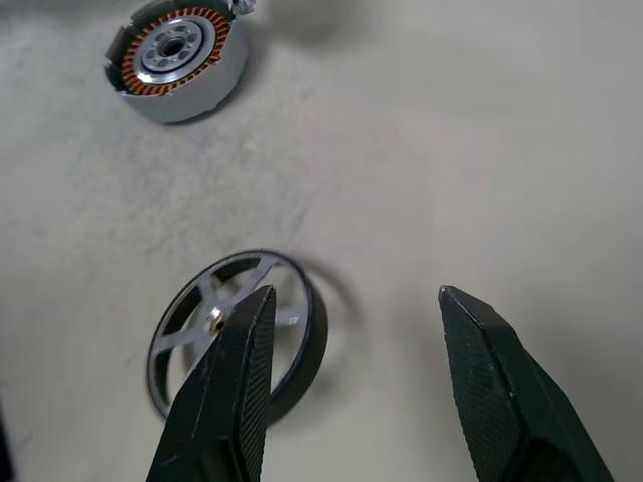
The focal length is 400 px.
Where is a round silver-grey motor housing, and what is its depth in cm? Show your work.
Position in the image: (177, 59)
Endpoints: (108, 61), (246, 61)
Size in pixels = 246 - 108 = 138 px
Physical size ≈ 8.5 cm
Distance = focal length × physical size / size in pixels = 400 × 8.5 / 138 = 24.6 cm
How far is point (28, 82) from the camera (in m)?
0.28
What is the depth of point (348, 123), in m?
0.21
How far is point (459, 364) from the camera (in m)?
0.09
